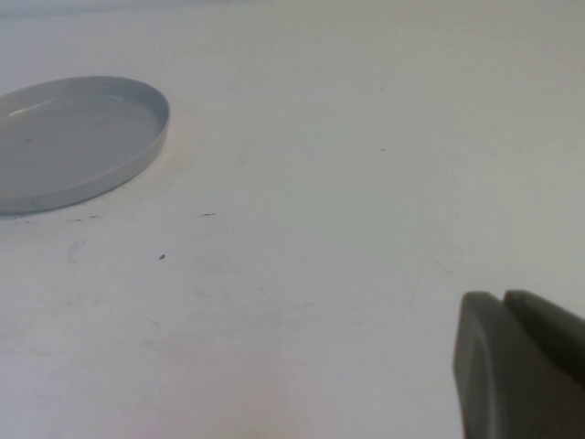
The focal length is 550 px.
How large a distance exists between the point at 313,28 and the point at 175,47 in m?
0.158

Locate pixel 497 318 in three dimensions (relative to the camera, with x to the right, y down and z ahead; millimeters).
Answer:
(37, 16, 101)

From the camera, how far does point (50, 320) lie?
1.040ft

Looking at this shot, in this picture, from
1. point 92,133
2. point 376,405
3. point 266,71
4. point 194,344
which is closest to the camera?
point 376,405

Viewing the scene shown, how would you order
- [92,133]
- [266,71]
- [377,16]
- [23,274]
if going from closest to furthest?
1. [23,274]
2. [92,133]
3. [266,71]
4. [377,16]

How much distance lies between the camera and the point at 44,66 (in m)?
0.604

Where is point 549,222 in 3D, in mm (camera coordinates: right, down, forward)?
(166, -6, 357)

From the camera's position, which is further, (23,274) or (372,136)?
(372,136)

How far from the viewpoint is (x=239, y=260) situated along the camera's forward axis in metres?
0.347

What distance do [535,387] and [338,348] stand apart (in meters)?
0.215

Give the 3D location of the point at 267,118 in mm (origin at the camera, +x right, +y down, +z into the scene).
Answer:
(-20, -99, 485)

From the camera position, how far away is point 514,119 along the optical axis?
460mm

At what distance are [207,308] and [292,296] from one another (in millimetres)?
50

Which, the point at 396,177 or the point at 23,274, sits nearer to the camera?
the point at 23,274

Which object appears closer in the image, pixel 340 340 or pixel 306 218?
pixel 340 340

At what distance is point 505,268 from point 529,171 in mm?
109

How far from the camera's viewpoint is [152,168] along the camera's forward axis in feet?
1.425

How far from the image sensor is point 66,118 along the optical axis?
0.502 metres

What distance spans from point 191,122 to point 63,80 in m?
0.143

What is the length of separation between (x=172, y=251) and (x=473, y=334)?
0.893 feet

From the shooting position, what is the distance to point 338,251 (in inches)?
13.71

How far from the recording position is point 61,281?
1.121 feet

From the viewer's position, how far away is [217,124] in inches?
18.97
